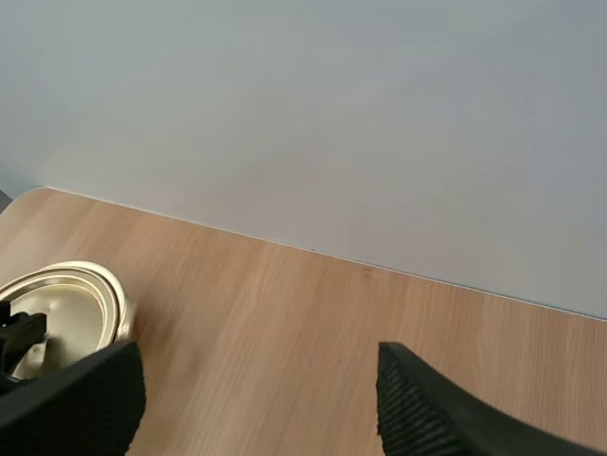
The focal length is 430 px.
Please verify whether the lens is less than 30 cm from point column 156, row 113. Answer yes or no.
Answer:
no
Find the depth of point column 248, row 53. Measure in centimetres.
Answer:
about 30.9 cm
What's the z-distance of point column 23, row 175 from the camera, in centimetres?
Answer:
about 65.9 cm
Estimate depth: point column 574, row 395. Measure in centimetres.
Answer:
about 39.1 cm
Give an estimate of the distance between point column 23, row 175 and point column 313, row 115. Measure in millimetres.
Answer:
about 547 mm
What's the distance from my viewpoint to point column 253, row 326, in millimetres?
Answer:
about 480 mm
